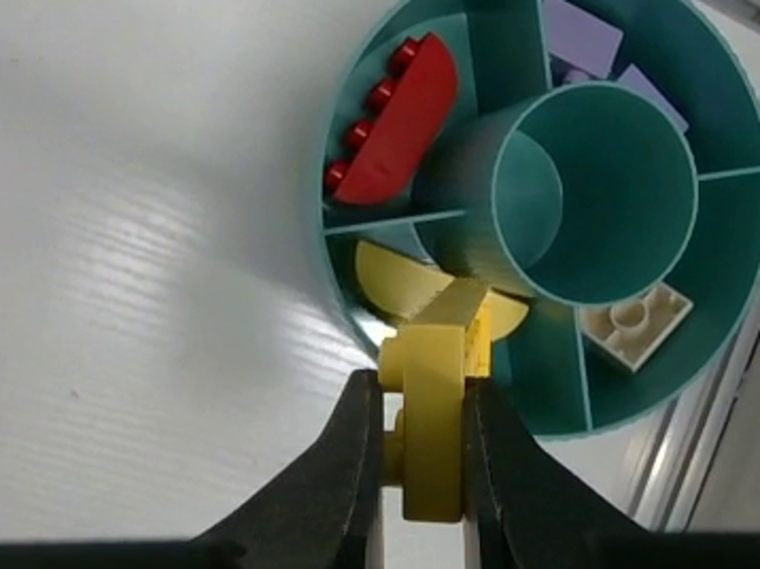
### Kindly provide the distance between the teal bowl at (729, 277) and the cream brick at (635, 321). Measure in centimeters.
About 3.5 cm.

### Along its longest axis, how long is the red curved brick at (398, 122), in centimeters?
About 5.9 cm.

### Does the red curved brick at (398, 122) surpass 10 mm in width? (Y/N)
Y.

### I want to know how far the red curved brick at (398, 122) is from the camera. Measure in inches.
About 10.4 in.

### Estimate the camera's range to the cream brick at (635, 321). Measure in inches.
About 11.5 in.

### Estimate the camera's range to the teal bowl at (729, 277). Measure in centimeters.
About 27.8 cm.

